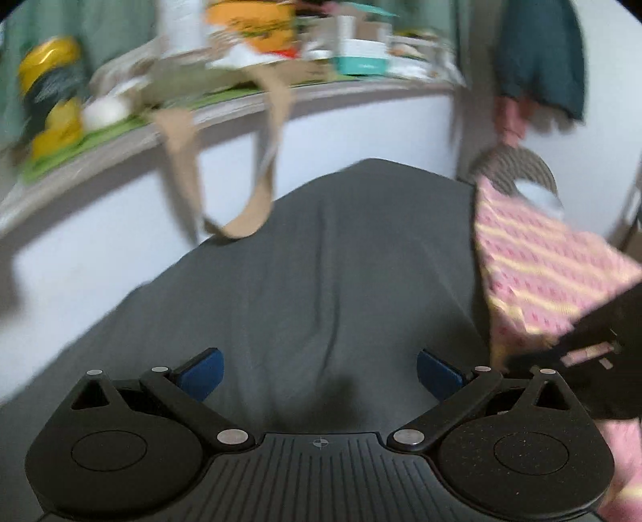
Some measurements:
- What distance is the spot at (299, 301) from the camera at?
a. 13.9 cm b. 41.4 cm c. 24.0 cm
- c
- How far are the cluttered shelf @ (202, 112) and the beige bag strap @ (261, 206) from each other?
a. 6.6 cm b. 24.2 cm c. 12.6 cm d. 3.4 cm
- c
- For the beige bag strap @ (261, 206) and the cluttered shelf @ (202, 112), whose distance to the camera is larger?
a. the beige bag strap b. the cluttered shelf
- a
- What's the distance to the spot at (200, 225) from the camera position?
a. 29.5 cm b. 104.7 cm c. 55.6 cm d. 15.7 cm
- a
